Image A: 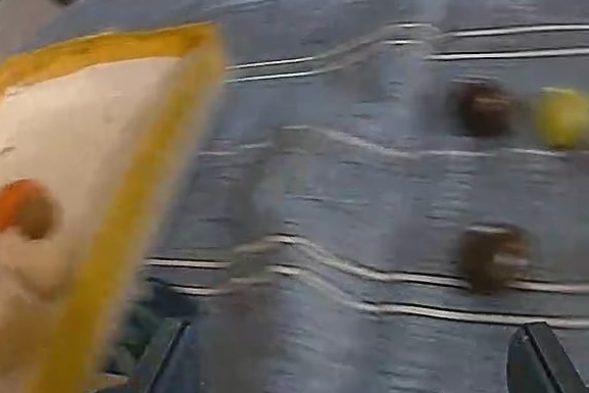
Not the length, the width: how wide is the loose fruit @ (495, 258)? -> 25 mm.
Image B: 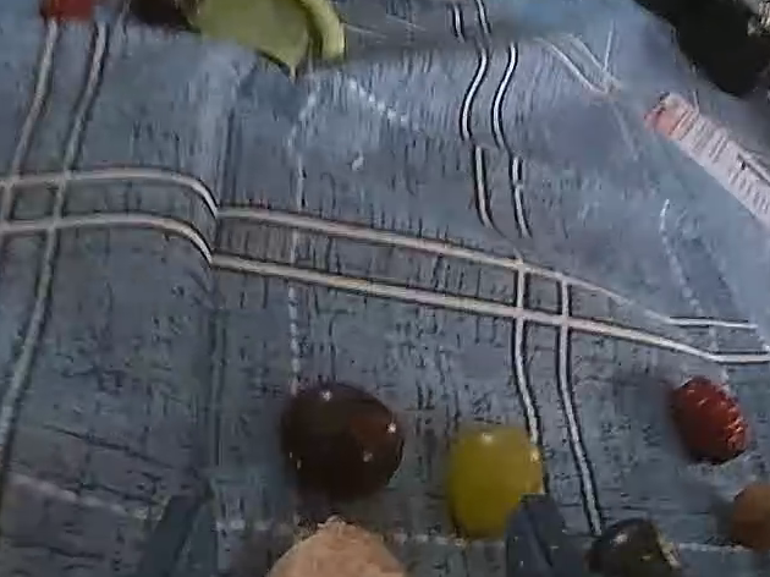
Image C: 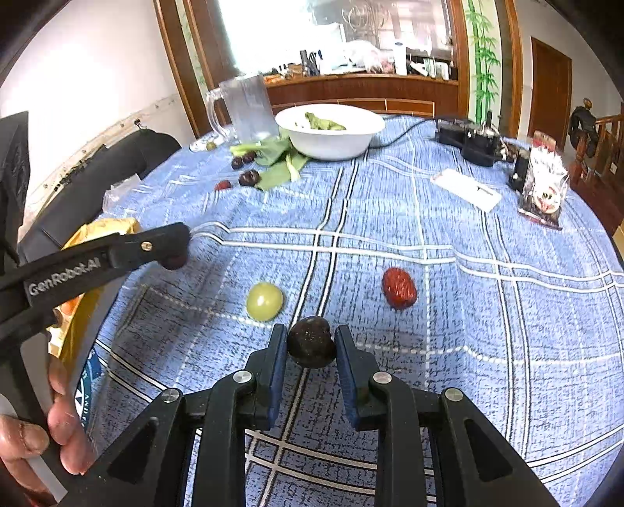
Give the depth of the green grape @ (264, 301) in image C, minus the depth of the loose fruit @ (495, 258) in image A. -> -60 mm.
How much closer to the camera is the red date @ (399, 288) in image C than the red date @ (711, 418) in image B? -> 72 mm.
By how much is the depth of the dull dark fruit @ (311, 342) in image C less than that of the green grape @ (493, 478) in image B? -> 57 mm.
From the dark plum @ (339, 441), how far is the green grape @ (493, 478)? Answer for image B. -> 38 mm.
